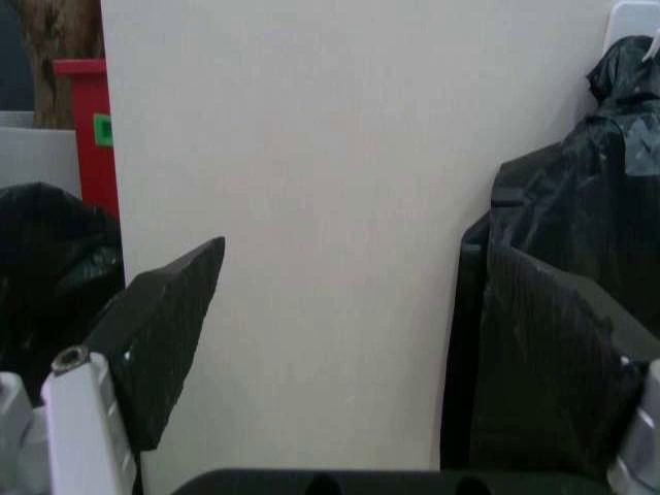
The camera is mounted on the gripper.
Depth estimate for point x=251, y=99, please. Answer: about 0.396 meters
How far is point x=555, y=157 from point x=251, y=99? Answer: about 0.339 meters
I'd like to know the distance between point x=251, y=127 and point x=542, y=246. Answer: about 0.344 meters
Could you check which is nearer to the camera, point x=555, y=157 or point x=166, y=248? Answer: point x=555, y=157
How far does point x=251, y=127 lie from the point of view of this shot? Answer: about 0.403 meters
Give me the depth of point x=378, y=63. Answer: about 0.381 meters
Tell me the distance from the camera to point x=308, y=135. Answer: about 0.402 meters
How far is point x=542, y=246 from where the picture was taken? Answer: about 0.355 meters
